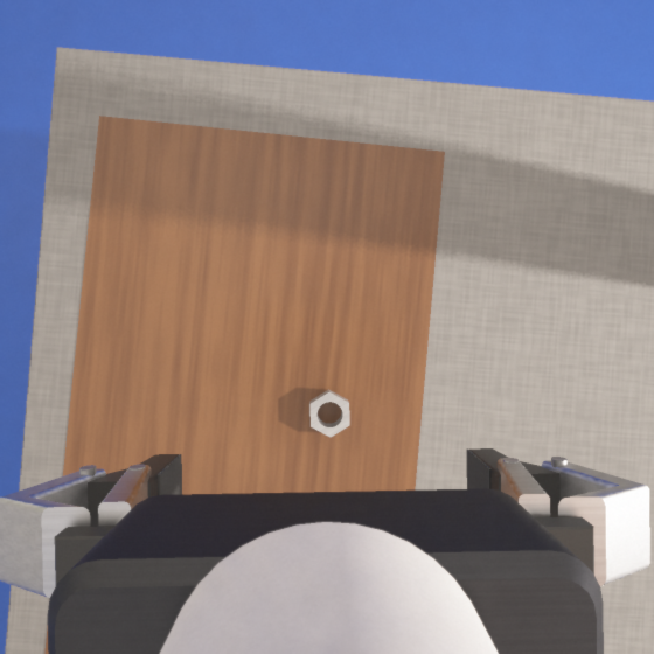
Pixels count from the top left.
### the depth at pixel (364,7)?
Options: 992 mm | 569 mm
992 mm

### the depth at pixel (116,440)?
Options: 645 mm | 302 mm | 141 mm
302 mm

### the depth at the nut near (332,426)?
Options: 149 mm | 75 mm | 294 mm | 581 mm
294 mm

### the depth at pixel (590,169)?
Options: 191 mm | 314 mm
314 mm

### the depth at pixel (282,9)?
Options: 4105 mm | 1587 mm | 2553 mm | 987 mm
987 mm

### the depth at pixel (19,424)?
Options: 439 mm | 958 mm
958 mm

